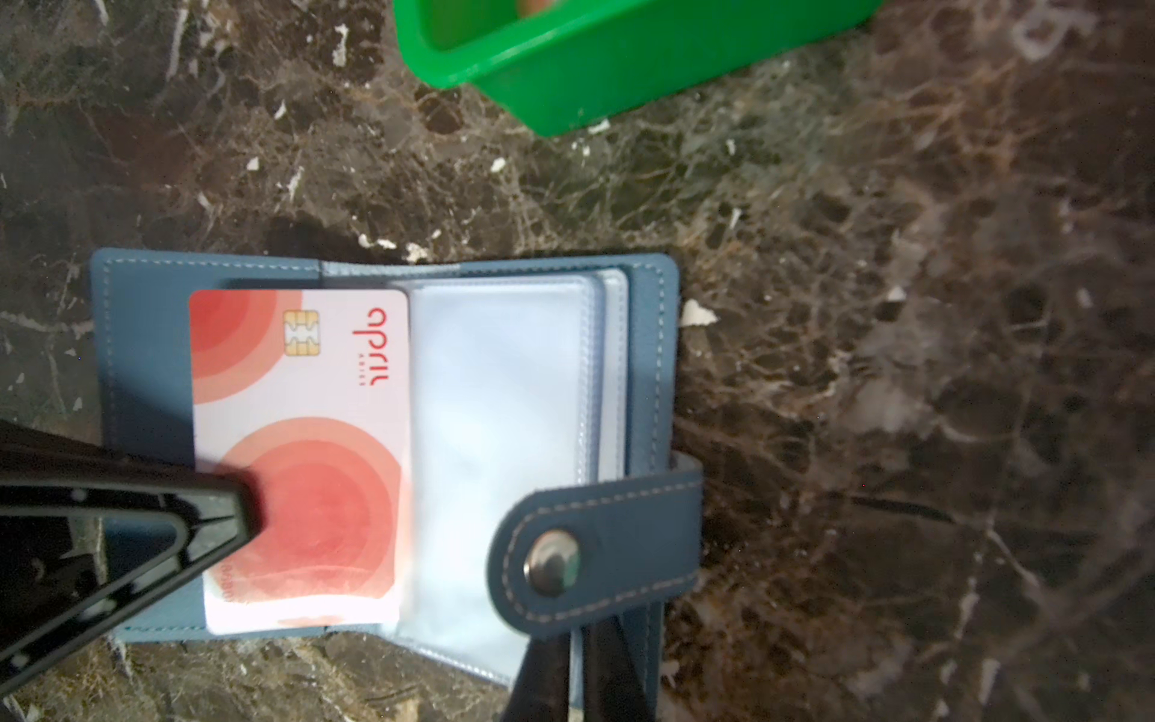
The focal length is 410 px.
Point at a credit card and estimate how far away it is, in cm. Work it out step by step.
Position in the image: (298, 357)
Opposite edges: (298, 290), (309, 625)
Apparent size = √((309 - 298)² + (625 - 290)²) = 335 px
Physical size ≈ 8.4 cm
Depth = focal length · physical size / apparent size = 410 · 8.4 / 335 = 10.3 cm
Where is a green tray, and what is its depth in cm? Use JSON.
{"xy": [567, 66], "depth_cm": 7.7}
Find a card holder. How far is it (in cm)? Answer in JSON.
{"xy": [142, 332], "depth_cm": 10.7}
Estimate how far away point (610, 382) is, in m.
0.09
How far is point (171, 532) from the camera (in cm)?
10.2
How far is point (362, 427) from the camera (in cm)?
10.7
